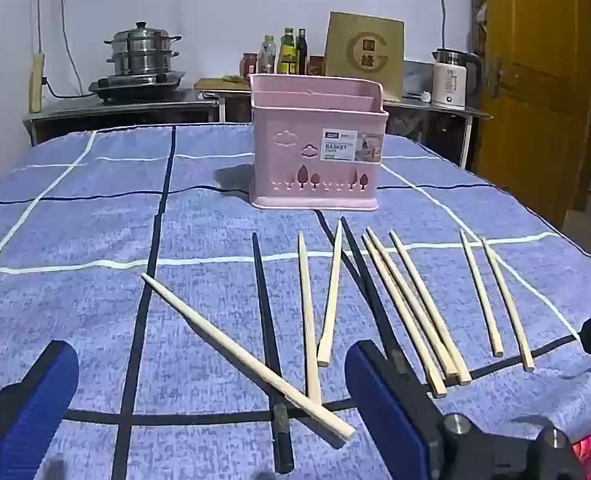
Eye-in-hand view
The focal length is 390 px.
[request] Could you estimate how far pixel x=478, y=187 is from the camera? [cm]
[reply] Around 54.0 centimeters
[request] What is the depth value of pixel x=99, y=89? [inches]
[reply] Around 45.9 inches
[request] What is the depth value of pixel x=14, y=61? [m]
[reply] Around 0.972 meters
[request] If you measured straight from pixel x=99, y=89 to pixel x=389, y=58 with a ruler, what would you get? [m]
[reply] Around 1.057 meters
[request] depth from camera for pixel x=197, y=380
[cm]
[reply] Around 19.7 centimeters
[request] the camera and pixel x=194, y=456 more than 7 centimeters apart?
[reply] Yes
